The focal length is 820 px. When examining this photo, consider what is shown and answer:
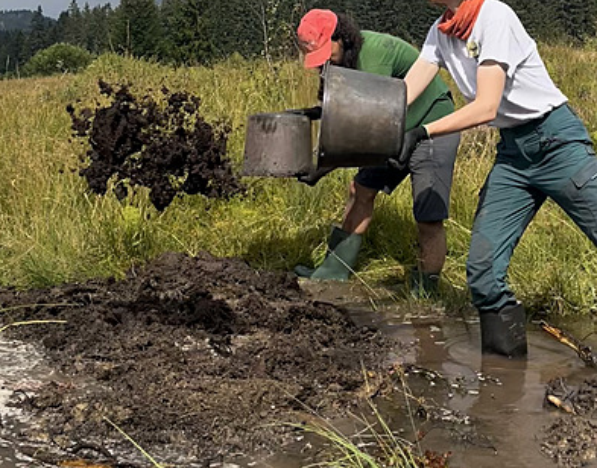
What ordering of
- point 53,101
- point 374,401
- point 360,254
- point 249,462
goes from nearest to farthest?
point 249,462
point 374,401
point 360,254
point 53,101

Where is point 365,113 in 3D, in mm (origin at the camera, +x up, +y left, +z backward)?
(561, -310, -3771)

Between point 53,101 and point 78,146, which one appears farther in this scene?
point 53,101

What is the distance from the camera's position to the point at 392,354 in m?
4.23

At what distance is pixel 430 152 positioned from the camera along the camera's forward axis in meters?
4.82

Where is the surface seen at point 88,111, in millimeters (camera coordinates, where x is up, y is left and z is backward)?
(659, 1126, -4422)

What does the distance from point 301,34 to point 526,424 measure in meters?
2.42

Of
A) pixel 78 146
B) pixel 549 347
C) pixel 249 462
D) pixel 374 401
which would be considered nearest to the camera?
pixel 249 462

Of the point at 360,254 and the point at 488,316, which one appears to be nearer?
the point at 488,316

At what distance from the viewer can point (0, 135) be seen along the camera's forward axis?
276 inches

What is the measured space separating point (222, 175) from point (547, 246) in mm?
2212

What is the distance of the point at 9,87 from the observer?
1247 centimetres

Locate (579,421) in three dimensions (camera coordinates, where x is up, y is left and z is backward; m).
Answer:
(-0.73, -1.10, -3.21)

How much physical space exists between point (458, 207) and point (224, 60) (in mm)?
6122

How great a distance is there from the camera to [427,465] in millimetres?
2845

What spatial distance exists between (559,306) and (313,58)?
203cm

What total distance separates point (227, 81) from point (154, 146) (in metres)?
4.61

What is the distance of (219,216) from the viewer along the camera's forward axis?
6.34 meters

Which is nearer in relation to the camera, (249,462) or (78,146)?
(249,462)

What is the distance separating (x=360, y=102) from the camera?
3758mm

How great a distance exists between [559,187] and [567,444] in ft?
3.69

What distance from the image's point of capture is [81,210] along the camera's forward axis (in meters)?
5.88

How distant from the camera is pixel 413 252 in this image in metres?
5.68
